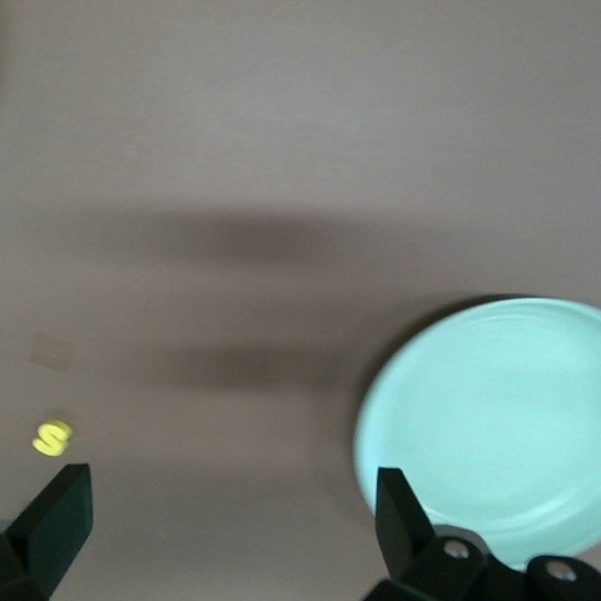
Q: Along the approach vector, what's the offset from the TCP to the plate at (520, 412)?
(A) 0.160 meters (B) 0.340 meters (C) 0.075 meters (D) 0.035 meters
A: (A) 0.160 meters
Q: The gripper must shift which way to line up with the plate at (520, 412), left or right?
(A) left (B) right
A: (B) right
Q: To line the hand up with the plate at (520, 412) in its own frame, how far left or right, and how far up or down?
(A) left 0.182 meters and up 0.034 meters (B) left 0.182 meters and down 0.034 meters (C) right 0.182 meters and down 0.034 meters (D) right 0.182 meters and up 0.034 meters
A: (C) right 0.182 meters and down 0.034 meters
